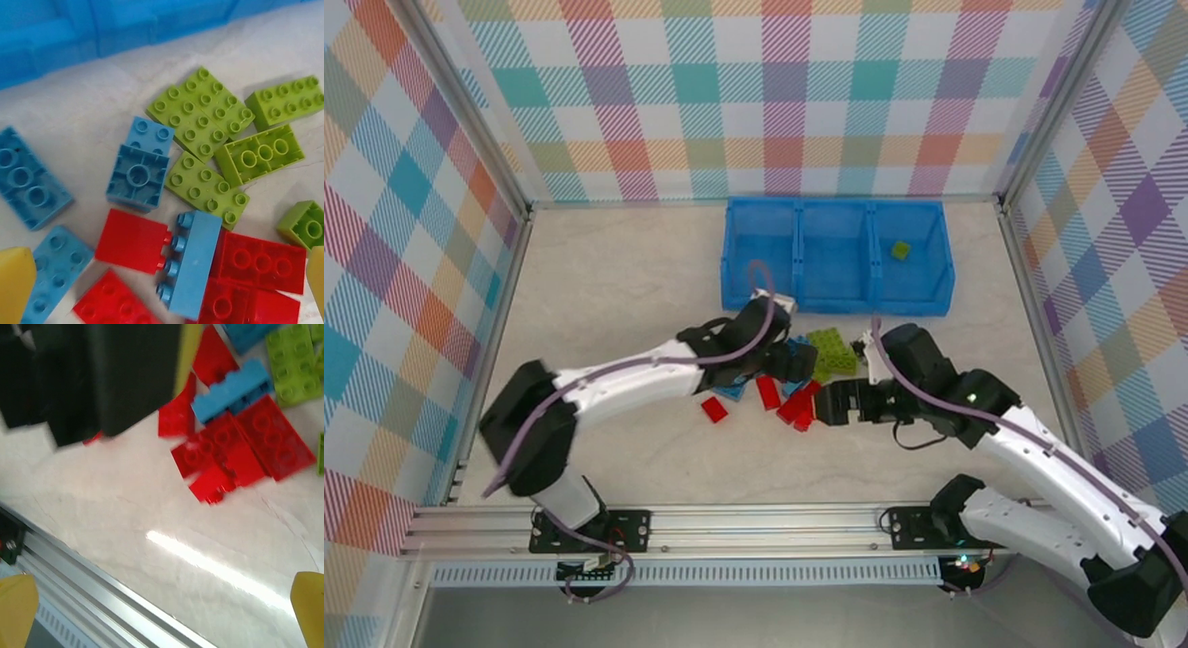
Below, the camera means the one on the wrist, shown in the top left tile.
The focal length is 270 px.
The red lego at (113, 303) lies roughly 10.0 centimeters from the fingertips.
